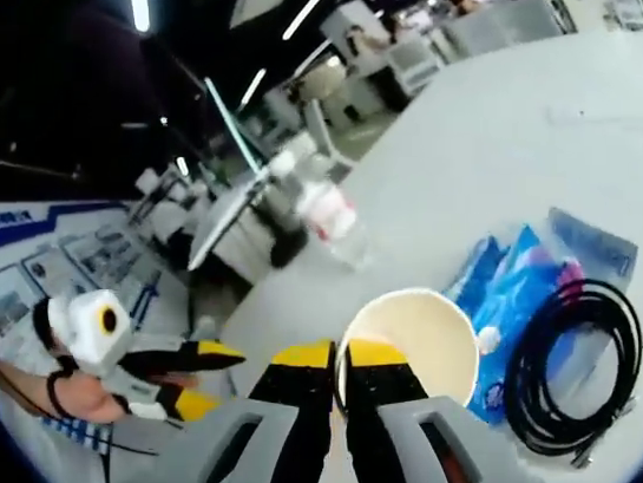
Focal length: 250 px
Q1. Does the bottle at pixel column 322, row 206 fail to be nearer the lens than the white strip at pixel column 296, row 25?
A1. No.

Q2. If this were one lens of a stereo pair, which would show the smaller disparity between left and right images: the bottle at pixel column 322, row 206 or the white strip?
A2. The white strip.

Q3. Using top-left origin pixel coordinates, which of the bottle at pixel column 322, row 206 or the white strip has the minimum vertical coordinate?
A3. The white strip.

